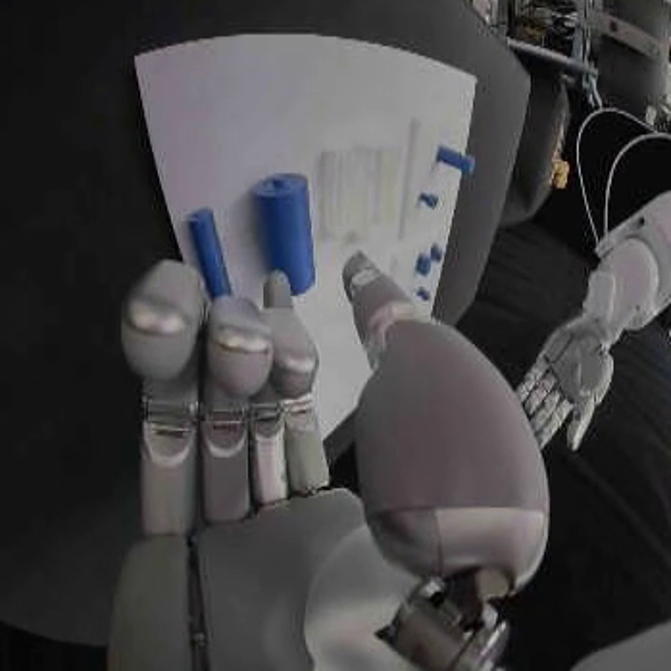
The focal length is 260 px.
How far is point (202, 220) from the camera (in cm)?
11.9
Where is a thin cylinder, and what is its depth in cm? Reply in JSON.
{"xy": [208, 250], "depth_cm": 12.8}
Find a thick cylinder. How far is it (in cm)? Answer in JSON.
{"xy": [281, 229], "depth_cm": 14.1}
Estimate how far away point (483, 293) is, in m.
1.443
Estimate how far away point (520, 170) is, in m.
1.056
